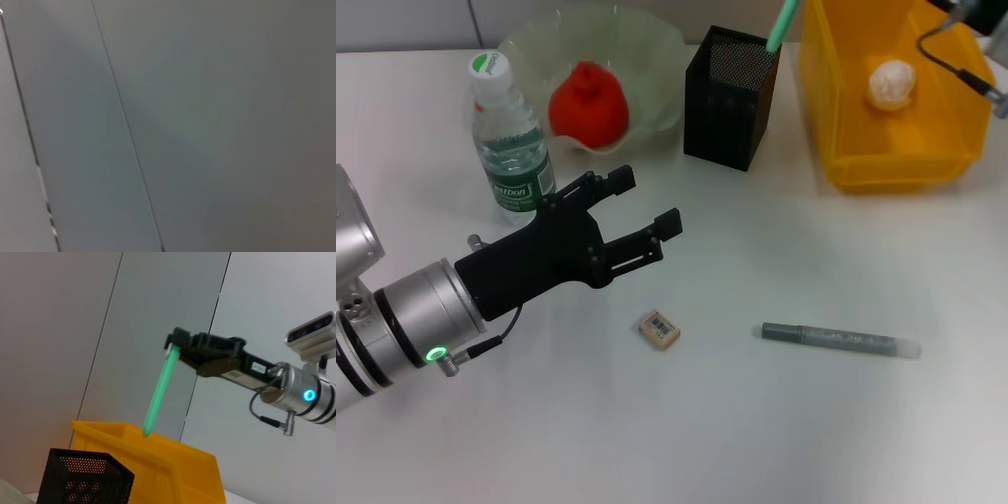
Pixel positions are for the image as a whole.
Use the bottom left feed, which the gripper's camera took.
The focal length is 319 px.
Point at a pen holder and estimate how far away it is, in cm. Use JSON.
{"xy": [86, 480], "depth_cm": 30.4}
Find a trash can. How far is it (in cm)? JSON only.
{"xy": [173, 462], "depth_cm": 39.2}
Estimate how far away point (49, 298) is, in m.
0.434
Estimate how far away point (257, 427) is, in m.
0.788
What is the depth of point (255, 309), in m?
0.824
